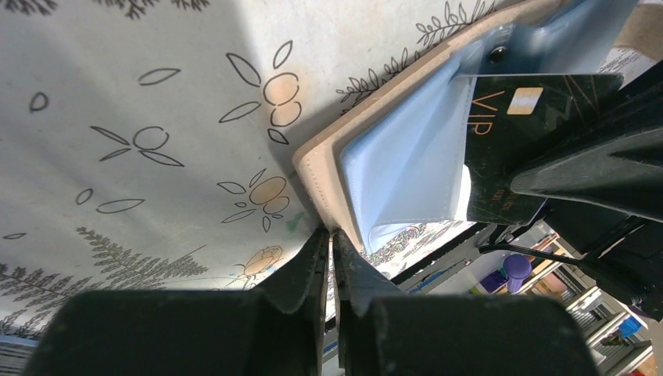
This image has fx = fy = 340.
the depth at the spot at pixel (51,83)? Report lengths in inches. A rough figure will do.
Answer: 2 inches
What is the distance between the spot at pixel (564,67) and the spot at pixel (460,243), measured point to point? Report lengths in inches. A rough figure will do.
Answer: 9 inches
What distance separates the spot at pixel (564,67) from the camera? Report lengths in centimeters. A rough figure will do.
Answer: 12 centimeters
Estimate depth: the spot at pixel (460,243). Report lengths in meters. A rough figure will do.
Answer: 0.33 meters
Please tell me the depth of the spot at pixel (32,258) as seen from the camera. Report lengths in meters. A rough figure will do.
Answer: 0.08 meters
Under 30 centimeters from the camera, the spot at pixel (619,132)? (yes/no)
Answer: yes
